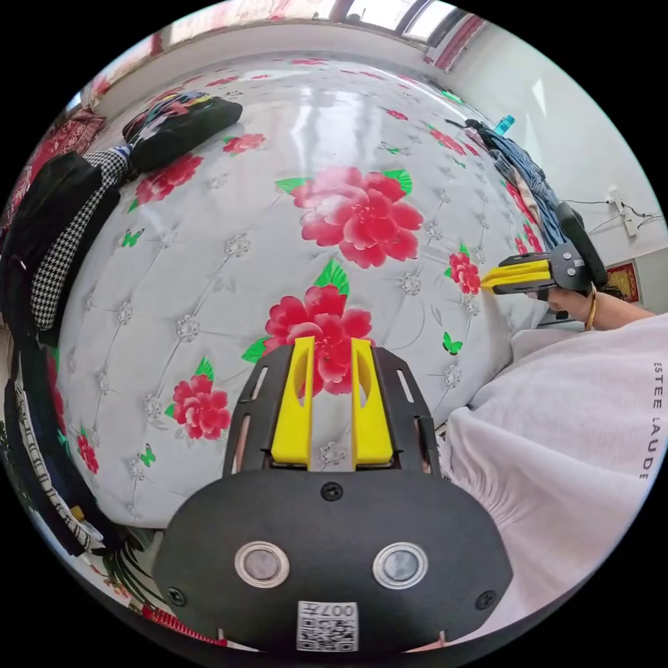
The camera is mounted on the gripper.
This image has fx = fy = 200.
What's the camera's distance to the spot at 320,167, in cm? The distance from the camera to the spot at 320,167 is 27.0cm.
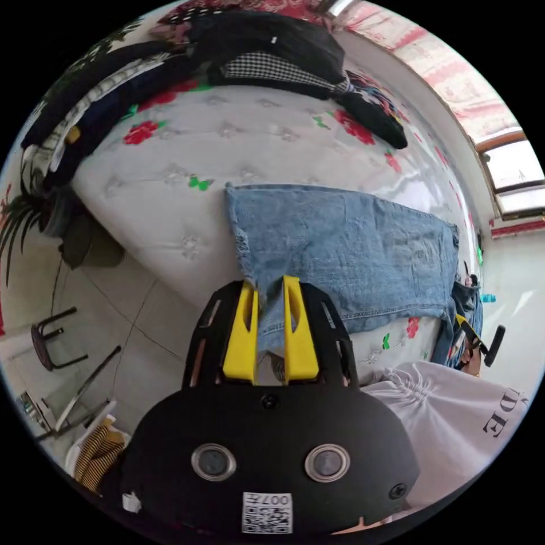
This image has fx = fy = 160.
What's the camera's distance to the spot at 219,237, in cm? The distance from the camera to the spot at 219,237 is 22.8cm.
